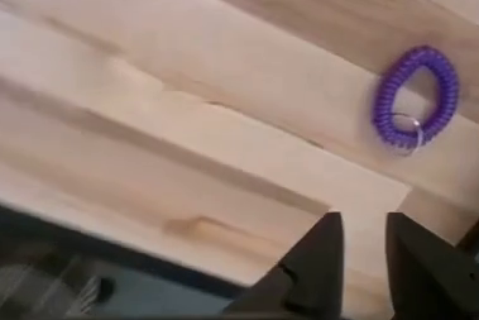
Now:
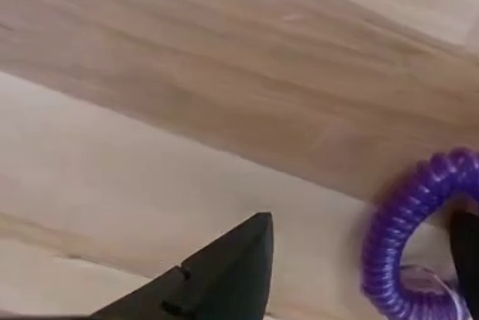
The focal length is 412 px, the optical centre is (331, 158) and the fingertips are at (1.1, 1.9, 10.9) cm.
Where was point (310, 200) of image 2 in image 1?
[349, 72]
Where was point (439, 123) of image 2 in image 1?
[415, 34]
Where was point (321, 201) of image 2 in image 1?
[354, 73]
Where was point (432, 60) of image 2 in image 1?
[414, 1]
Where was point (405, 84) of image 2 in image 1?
[400, 13]
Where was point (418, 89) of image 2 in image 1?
[407, 16]
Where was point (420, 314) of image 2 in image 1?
[401, 139]
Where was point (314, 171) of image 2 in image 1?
[352, 56]
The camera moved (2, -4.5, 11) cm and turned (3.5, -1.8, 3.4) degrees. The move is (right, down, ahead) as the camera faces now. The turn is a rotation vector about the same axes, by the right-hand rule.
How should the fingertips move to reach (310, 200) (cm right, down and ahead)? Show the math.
In image 1: (349, 72)
Lens distortion: small
Without the rotation = (349, 72) rotated by (-3.5, 1.8, -3.4) degrees = (357, 97)
Parallax in y = 97 - 200 = -103 px
Pixels from centre = 97 - 158 = -61 px
Depth = (focal length * move down - pixels from centre * move ahead) / parallax = (412 * (-4.5) - (-61) * 11) / (-103) = (-1854 - (-671)) / (-103) = -1183 / (-103) = 11.5 cm
Right of the camera = (x - centre x) * depth / focal length = (310 - 331) * 11.5 / 412 = -0.6 cm
Down from the camera = (y - centre y) * depth / focal length = (200 - 158) * 11.5 / 412 = 1.2 cm
Offset = (right, down, depth) - fingertips = (-0.6, 1.2, 11.5) - (1.1, 1.9, 10.9) = (-1.7, -0.7, 0.6) cm
Would closing now pinch that exact spot? maybe
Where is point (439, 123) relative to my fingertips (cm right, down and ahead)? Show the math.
In image 1: (415, 34)
Lens distortion: small
Without the rotation = (415, 34) rotated by (-3.5, 1.8, -3.4) degrees = (420, 55)
Parallax in y = 55 - 123 = -68 px
Pixels from centre = 55 - 158 = -103 px
Depth = (focal length * move down - pixels from centre * move ahead) / parallax = (412 * (-4.5) - (-103) * 11) / (-68) = (-1854 - (-1133)) / (-68) = -721 / (-68) = 10.6 cm
Right of the camera = (x - centre x) * depth / focal length = (439 - 331) * 10.6 / 412 = 2.8 cm
Down from the camera = (y - centre y) * depth / focal length = (123 - 158) * 10.6 / 412 = -0.9 cm
Offset = (right, down, depth) - fingertips = (2.8, -0.9, 10.6) - (1.1, 1.9, 10.9) = (1.7, -2.8, -0.3) cm
Would closing now pinch that exact spot? no
